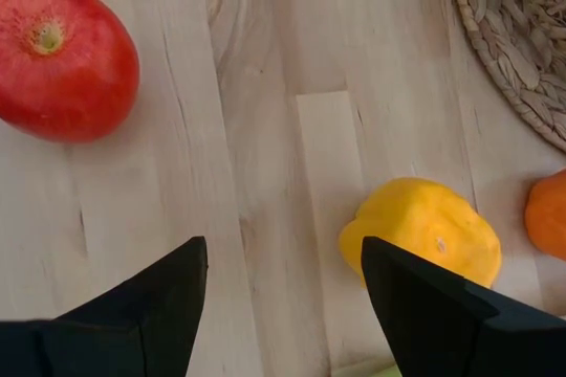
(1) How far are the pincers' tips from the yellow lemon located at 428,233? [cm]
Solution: 9.6
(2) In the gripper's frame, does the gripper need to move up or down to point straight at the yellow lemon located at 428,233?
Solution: down
